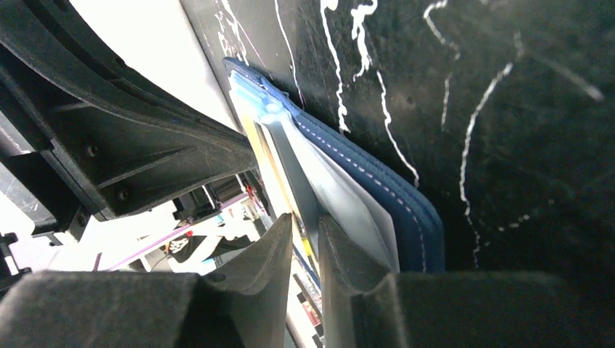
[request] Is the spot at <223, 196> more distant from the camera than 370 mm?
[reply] yes
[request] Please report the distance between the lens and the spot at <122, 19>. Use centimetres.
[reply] 22.8 cm
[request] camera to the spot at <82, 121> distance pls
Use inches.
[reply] 5.4 in
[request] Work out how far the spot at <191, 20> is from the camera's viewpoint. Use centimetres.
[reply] 24.2 cm
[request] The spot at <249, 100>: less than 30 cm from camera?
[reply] yes
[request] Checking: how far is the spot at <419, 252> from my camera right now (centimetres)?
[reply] 7.2 cm
